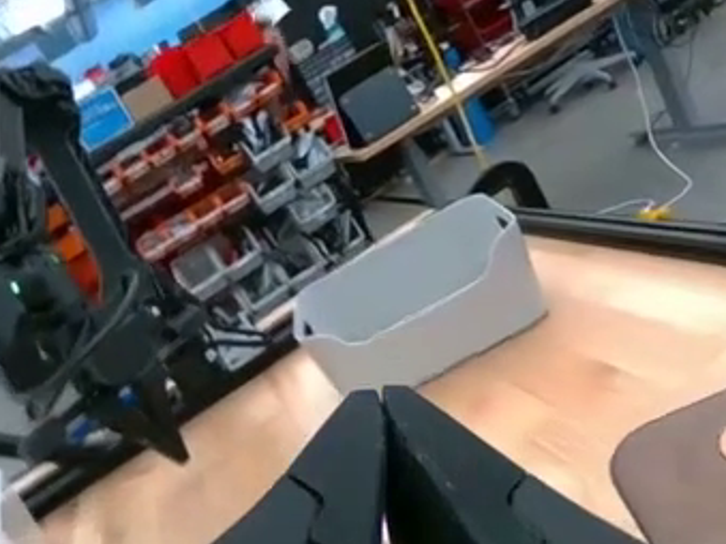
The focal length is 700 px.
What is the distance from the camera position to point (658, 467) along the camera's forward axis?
25.3 centimetres

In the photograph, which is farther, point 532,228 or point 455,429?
point 532,228

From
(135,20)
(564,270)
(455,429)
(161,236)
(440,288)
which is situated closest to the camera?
(455,429)

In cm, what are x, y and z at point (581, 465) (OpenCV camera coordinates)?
(11.7, 10.5, 38.0)

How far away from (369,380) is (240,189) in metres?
1.867

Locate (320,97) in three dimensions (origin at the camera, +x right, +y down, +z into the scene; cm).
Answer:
(-15.1, -59.5, 238.9)

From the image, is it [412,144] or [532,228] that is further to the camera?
[412,144]

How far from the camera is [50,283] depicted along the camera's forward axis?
50.9 centimetres

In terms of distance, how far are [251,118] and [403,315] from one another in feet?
5.789

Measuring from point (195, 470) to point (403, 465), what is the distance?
0.587 meters

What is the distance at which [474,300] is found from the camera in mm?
528

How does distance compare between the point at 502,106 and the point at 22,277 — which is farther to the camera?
the point at 502,106

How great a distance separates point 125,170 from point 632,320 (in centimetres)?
206.5

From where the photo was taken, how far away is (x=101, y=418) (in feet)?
1.707

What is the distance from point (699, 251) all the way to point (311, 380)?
1.159 ft

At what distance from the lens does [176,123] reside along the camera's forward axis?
2272mm

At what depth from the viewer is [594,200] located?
2.983 meters

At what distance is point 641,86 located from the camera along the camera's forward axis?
11.593 feet

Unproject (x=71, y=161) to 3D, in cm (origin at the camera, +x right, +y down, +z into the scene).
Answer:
(-31.0, -11.7, 71.8)

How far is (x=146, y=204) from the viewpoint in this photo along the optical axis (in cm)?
230.8

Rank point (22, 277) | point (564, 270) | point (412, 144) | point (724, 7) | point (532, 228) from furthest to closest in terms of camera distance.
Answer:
point (724, 7)
point (412, 144)
point (532, 228)
point (564, 270)
point (22, 277)

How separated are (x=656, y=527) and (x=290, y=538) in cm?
21.9

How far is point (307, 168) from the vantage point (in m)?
2.346
